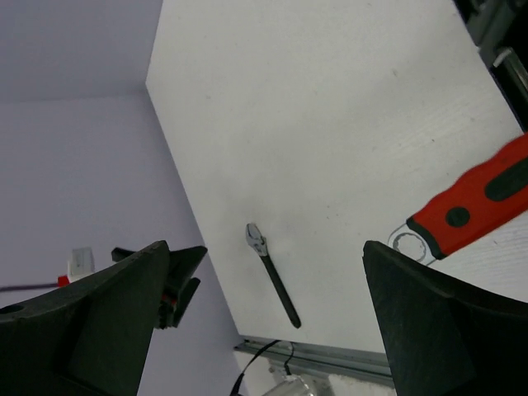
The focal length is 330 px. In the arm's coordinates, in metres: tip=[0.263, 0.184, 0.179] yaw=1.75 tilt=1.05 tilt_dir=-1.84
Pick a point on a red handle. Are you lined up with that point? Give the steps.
Red handle: at (488, 195)
Spot straight below the gripper: (481, 168)
Offset right in the picture ≈ 0.035 m
Offset up in the picture ≈ 0.008 m, after correcting for the viewing angle (in raw pixels, the point is below the landing spot)
Picture right, in the arm's axes = (cos(yaw), sin(yaw)) = (cos(1.75), sin(1.75)) = (-0.178, 0.984)
Picture up, in the arm's axes = (-sin(yaw), cos(yaw)) = (-0.984, -0.178)
Move = offset right × picture right + offset up × picture up = 0.035 × (-0.178, 0.984) + 0.008 × (-0.984, -0.178) = (-0.014, 0.033) m
Target = tip + move = (0.263, 0.184) + (-0.014, 0.033) = (0.249, 0.217) m
Length of the move = √((-0.014)² + 0.033²) = 0.036 m
Lined up (within 0.02 m)? 0.036 ≥ 0.02, so no
